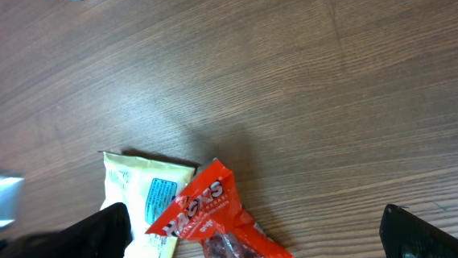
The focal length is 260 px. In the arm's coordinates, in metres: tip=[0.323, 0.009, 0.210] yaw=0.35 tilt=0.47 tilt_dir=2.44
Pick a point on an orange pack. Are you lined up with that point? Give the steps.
Orange pack: at (206, 218)
Where the gripper would land: (301, 146)
Offset right in the image: about -0.098 m
Offset up in the image: about -0.076 m
Image right, in the arm's axes = (cos(yaw), sin(yaw)) = (cos(0.35), sin(0.35)) = (0.939, 0.343)
Image up, in the arm's axes = (-sin(yaw), cos(yaw)) = (-0.343, 0.939)
Move = offset right * image right + offset up * image up = -0.098 * (0.939, 0.343) + (-0.076) * (-0.343, 0.939) = (-0.066, -0.105) m
Goal = tip + move = (0.323, 0.009) + (-0.066, -0.105) = (0.257, -0.096) m
Length of the move = sqrt((-0.066)^2 + (-0.105)^2) = 0.124 m
Lined up (within 0.02 m)? 0.124 >= 0.02, so no
